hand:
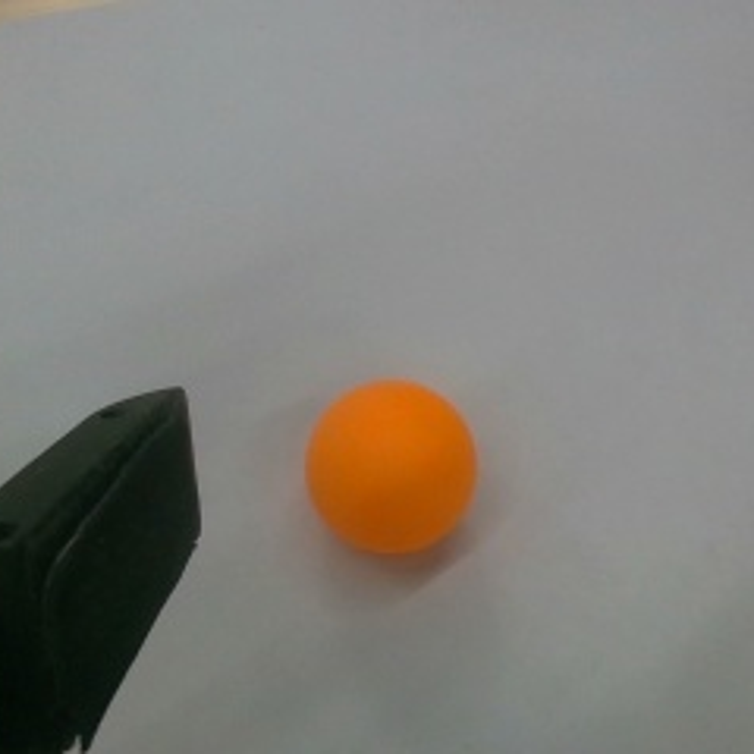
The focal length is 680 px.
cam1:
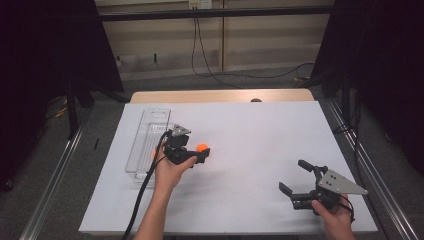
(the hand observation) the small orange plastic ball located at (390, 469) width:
3.8 centimetres.
